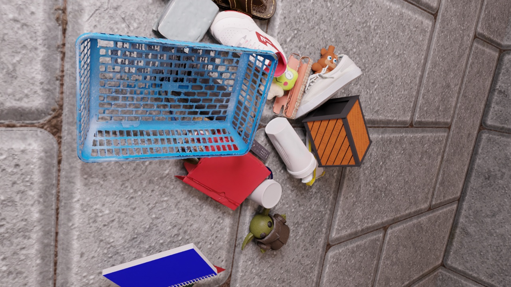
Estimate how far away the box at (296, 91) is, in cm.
105.7
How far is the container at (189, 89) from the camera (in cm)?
73.0
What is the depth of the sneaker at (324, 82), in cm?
108.2
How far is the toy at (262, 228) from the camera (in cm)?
114.6
